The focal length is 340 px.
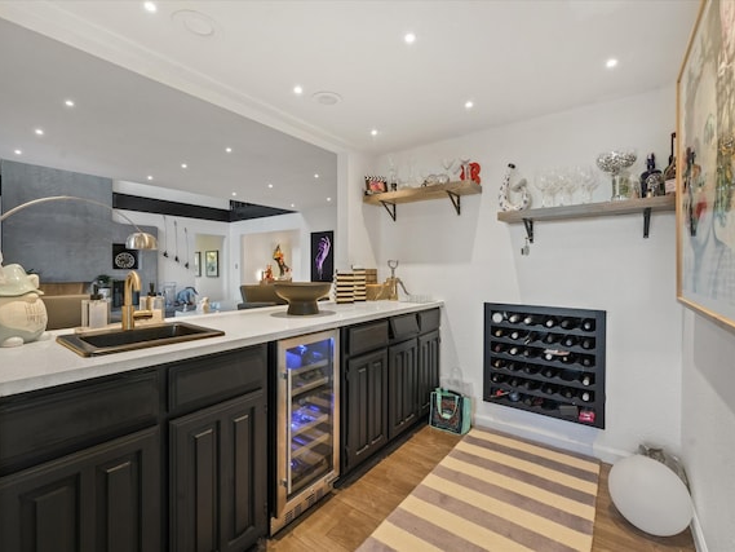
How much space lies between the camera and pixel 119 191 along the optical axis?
23.2ft

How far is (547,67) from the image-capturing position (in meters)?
1.83

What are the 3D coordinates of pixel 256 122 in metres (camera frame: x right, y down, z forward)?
(-0.84, -1.18, 2.65)

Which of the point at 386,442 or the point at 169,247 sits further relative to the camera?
the point at 169,247

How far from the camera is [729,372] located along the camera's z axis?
1107mm

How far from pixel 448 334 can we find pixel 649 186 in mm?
1702

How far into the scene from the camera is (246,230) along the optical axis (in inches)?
369

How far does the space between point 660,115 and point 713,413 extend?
69.2 inches

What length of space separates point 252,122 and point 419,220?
1.62m

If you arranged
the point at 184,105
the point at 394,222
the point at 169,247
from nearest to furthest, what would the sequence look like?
the point at 184,105, the point at 394,222, the point at 169,247

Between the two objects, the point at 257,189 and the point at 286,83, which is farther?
the point at 257,189

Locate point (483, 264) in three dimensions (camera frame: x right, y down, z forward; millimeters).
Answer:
(950, -93, 2691)

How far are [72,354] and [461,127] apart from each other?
2683 millimetres

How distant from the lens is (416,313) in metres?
2.60

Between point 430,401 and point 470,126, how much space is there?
2.22m

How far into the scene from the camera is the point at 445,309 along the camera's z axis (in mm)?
2902

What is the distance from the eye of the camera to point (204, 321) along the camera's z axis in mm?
2016

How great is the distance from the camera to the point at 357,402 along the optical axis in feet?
6.74

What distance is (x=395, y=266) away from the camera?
315 centimetres

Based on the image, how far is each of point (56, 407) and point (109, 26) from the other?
5.56 ft

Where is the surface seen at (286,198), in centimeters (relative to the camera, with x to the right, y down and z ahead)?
(-147, -142, 633)

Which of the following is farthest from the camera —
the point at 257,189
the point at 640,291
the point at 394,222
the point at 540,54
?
the point at 257,189

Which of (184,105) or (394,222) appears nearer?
(184,105)
